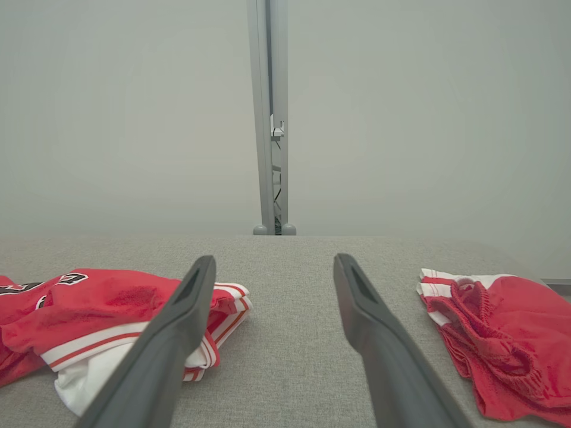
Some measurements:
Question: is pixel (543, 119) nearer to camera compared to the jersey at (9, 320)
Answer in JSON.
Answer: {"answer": false}

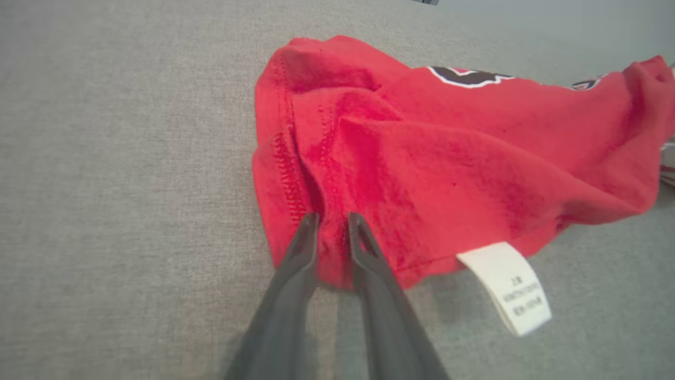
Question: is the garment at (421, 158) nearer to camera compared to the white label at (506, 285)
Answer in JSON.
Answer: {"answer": false}

